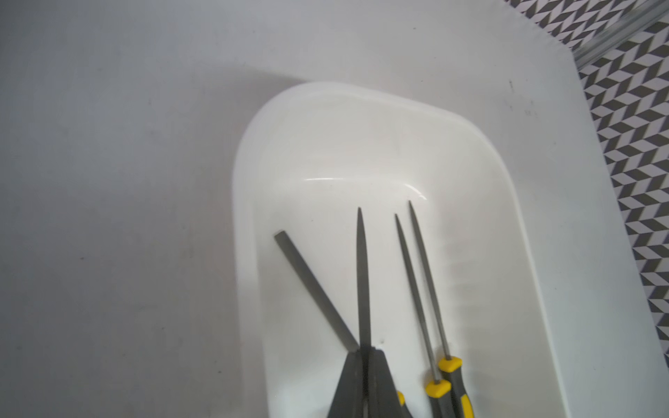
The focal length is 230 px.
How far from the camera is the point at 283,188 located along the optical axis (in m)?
0.150

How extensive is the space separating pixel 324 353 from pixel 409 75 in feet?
0.836

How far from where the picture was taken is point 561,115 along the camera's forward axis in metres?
0.423

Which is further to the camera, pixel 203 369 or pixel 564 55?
pixel 564 55

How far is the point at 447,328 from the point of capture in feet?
0.640

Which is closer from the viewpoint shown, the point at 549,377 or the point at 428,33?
the point at 549,377

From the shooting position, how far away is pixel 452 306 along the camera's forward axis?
0.655 ft

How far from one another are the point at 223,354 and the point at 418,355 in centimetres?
13.2

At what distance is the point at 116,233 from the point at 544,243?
1.342 feet

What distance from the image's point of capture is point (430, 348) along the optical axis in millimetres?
180

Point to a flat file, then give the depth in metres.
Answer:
[311,286], 0.146 metres

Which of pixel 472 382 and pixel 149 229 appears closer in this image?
pixel 149 229

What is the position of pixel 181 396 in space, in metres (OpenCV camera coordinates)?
(-0.082, 0.076, 0.109)

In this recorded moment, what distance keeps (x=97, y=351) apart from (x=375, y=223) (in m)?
0.160

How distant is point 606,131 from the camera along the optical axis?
53.1 cm

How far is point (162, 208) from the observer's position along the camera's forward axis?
0.397 feet

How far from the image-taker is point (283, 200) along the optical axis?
0.489 ft

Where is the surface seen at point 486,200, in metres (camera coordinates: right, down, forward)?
(0.100, -0.017, 0.178)
